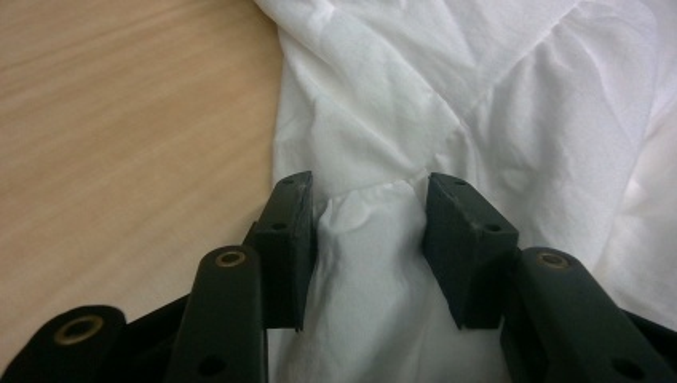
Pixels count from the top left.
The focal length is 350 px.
> I'm trying to tell which is farther from the camera, pixel (26,184) or pixel (29,61). Answer in a sentence.
Pixel (29,61) is farther.
> Estimate depth: the cloth at (368,264). Tell me briefly.
9.2 cm, roughly.
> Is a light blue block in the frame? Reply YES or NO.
NO
